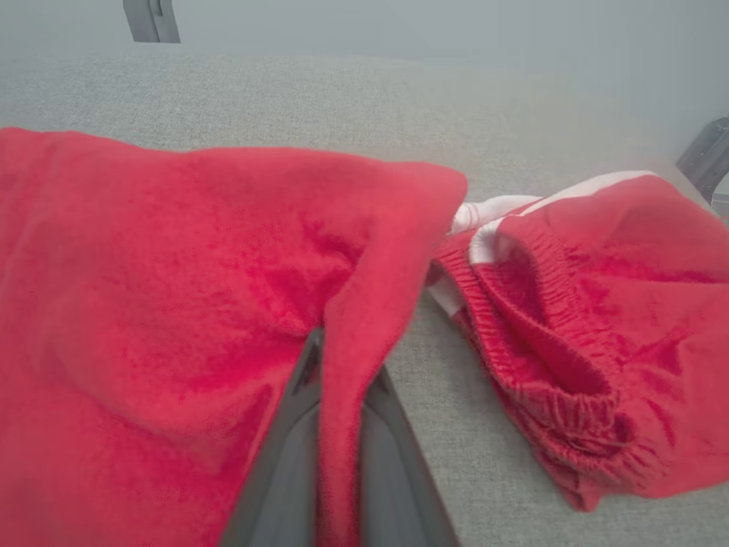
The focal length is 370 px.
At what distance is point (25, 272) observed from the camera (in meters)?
0.116

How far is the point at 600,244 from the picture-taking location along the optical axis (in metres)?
0.161

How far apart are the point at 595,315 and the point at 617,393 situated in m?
0.043

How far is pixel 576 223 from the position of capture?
160mm

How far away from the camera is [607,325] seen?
0.153 meters

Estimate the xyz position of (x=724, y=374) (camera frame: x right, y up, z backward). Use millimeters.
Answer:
(134, -38, -143)

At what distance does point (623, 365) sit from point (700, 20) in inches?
29.91

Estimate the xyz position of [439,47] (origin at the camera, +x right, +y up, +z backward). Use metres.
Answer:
(0.118, 0.362, -0.637)

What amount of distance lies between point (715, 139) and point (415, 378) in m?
0.932

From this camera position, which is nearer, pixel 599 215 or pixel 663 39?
pixel 599 215

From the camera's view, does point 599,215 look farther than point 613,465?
Yes

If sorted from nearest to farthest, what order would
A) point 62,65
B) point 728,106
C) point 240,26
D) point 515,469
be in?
point 515,469
point 62,65
point 240,26
point 728,106

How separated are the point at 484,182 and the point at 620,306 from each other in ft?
0.386

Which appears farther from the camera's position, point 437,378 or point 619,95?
point 619,95

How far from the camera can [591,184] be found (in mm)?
197

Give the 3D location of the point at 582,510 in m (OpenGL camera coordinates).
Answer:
(0.081, -0.088, -0.136)

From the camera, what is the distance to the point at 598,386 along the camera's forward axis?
0.409ft

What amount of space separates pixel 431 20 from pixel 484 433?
0.647 metres

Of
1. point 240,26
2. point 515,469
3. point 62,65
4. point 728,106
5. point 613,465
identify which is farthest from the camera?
point 728,106

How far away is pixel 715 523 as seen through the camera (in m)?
0.143

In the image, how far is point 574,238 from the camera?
0.517ft

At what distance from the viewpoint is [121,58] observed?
308mm

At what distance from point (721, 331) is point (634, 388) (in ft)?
0.160
